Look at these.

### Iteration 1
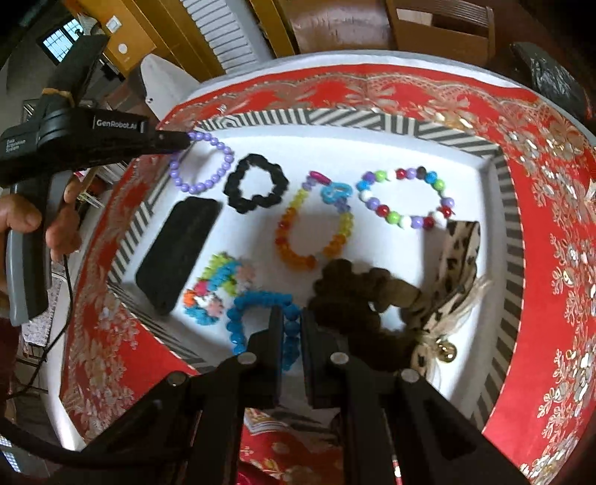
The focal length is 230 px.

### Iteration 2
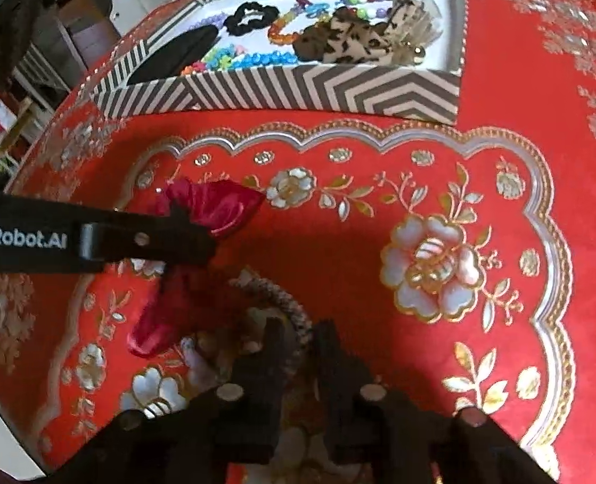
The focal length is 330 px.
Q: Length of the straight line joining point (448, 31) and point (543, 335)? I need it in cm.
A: 23.5 centimeters.
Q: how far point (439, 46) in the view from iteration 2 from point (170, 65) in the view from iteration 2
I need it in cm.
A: 23.2 centimeters.
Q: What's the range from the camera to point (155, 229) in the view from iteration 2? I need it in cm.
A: 11.3 centimeters.
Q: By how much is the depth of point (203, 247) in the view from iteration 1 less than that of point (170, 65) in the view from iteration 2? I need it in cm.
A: 5.1 centimeters.
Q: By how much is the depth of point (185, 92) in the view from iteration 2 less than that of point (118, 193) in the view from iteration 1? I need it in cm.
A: 11.9 centimeters.
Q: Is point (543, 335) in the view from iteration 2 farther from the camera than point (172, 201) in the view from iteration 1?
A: No.
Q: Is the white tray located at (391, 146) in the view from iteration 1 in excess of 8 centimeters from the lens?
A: Yes.
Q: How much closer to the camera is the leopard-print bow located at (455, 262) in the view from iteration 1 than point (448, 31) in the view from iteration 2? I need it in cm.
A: 10.2 centimeters.
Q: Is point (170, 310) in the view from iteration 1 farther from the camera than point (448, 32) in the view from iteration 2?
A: No.
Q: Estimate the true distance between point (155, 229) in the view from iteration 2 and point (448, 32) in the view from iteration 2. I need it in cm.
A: 25.9 centimeters.
